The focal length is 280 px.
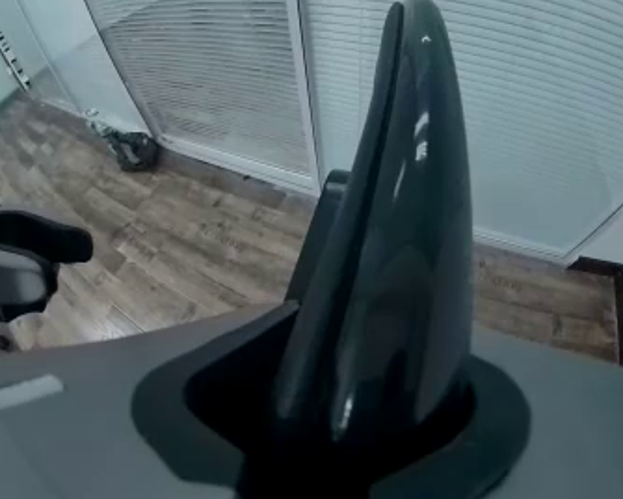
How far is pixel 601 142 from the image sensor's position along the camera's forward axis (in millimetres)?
487

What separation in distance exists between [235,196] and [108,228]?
701 mm

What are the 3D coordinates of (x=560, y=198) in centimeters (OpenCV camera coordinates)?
(81.4, -11.7, 71.2)

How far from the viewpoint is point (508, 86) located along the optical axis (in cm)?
50.2

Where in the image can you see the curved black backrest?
[400, 196]

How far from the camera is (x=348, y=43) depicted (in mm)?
586

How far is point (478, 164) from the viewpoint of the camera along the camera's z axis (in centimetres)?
75.2

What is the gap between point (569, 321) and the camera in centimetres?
88.3

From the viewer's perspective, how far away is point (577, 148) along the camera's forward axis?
0.541 m

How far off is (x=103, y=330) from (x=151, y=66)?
1149 mm

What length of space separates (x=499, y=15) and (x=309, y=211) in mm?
1002

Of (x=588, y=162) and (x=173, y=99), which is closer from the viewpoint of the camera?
(x=588, y=162)

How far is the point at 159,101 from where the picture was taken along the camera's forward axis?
118.8 cm

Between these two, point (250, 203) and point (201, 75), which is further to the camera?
point (250, 203)

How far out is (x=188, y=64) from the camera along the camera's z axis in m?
0.890

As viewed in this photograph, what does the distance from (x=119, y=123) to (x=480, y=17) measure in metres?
2.021

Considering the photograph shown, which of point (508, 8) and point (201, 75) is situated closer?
point (508, 8)

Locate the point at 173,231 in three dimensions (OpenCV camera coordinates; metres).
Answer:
(-0.633, -0.059, 1.258)
